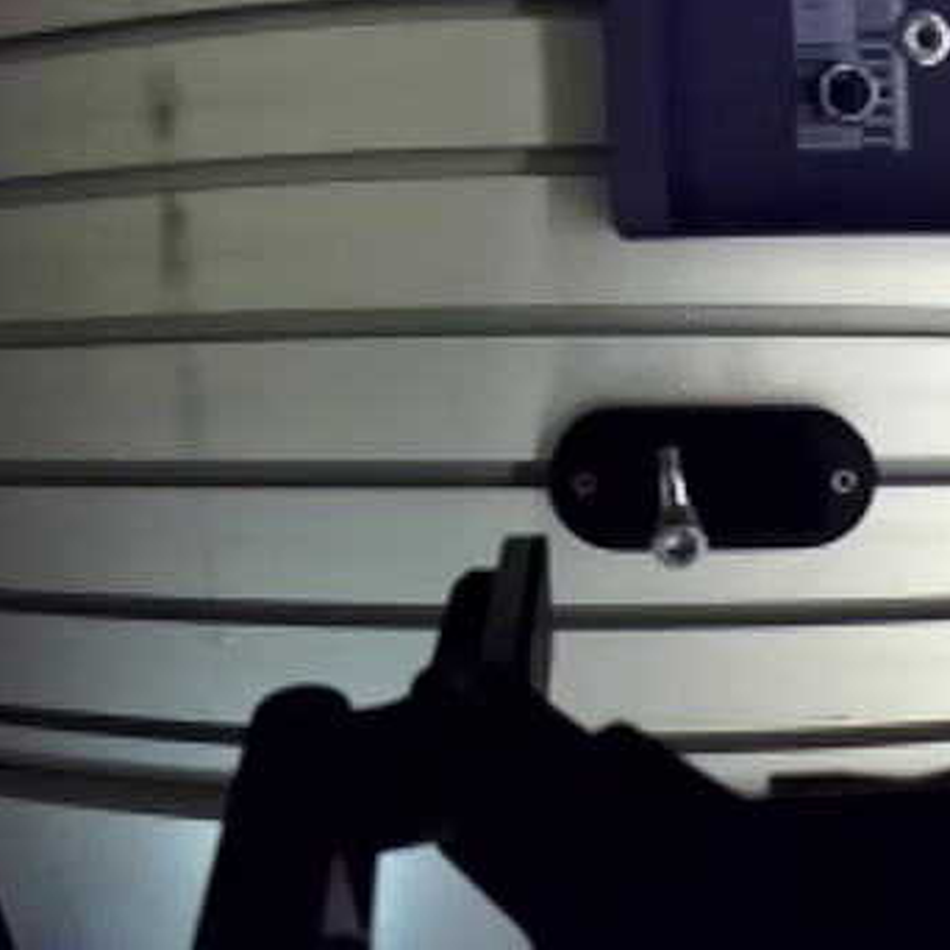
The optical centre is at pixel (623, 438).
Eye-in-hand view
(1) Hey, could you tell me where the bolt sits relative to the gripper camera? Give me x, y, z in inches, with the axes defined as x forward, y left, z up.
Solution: (11.9, -0.6, -0.7)
